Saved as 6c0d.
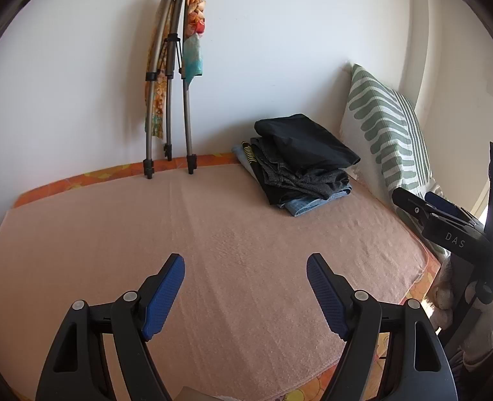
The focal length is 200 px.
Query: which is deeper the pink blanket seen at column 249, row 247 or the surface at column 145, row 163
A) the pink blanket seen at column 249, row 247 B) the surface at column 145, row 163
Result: B
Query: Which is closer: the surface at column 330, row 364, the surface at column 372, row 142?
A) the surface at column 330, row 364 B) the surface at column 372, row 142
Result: A
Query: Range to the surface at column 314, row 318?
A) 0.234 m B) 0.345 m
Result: A
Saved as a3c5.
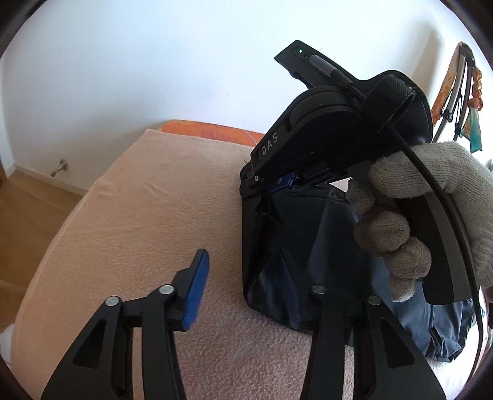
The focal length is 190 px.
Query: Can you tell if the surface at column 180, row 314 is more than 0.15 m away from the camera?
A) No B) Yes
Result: A
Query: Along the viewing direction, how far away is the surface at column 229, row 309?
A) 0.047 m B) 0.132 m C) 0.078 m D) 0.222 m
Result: B
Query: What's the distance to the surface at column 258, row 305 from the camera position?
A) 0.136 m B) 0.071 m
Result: A
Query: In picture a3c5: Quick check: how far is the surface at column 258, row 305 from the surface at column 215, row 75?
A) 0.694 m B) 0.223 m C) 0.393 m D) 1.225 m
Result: C
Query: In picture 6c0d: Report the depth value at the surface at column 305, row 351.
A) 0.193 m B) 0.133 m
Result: A
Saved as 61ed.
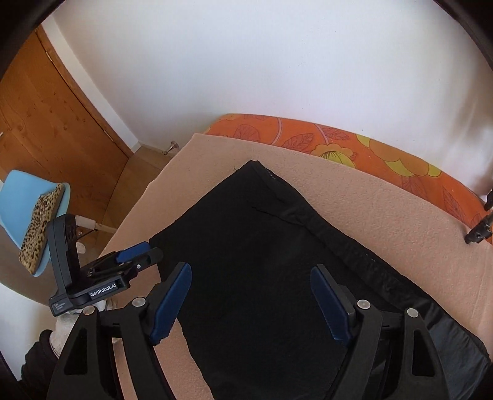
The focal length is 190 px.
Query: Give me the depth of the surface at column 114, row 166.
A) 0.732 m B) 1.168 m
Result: B
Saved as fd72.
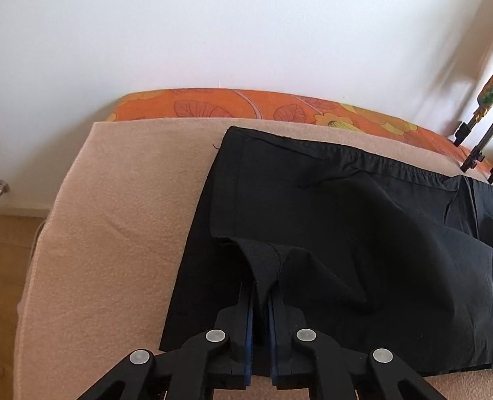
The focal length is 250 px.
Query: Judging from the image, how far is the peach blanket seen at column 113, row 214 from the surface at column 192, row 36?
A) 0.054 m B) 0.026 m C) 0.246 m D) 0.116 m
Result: C
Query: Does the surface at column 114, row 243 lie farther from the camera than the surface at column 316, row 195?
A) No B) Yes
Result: A
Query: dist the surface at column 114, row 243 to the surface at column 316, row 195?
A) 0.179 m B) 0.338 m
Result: A
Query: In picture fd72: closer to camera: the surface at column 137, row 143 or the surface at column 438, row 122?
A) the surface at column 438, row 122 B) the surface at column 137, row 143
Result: B
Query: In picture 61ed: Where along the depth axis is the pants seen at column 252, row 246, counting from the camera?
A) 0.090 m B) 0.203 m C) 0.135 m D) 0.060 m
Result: B
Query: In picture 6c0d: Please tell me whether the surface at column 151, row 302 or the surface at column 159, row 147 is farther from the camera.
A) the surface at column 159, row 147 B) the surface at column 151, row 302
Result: A
